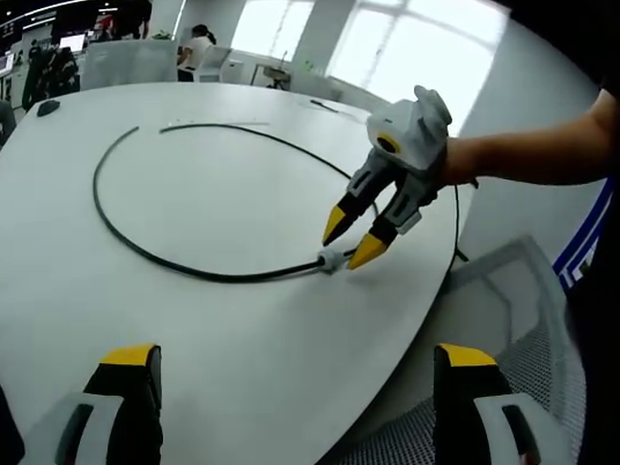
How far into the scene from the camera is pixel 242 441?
0.388 ft

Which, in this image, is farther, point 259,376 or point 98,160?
point 98,160

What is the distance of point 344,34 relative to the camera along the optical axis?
91.43 inches

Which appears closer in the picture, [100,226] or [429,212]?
[100,226]

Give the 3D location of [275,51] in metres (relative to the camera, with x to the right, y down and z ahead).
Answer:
(-0.487, -2.836, 3.041)

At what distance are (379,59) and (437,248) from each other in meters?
2.785

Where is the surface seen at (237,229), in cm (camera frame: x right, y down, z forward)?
(-8.4, -0.4, 27.8)

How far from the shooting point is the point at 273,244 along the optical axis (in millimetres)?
282

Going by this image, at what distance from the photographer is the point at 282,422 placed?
0.140m

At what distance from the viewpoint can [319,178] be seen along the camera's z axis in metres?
0.464

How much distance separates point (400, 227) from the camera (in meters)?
0.247

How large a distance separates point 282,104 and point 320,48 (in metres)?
2.549

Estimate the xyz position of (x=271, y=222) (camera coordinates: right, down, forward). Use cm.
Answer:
(-4.9, -1.3, 31.1)

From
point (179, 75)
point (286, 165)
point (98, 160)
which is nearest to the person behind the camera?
point (98, 160)

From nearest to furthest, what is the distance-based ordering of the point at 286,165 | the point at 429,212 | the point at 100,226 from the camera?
the point at 100,226 → the point at 286,165 → the point at 429,212

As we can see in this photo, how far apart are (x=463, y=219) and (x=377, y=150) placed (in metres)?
0.577

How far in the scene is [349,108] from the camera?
169.0cm

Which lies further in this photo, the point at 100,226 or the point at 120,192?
the point at 120,192

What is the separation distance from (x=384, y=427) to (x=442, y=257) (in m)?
0.344

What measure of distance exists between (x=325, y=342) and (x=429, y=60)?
2873 millimetres

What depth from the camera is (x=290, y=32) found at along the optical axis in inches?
108.99

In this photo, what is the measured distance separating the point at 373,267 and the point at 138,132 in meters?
0.501

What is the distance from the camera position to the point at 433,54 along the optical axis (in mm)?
1849
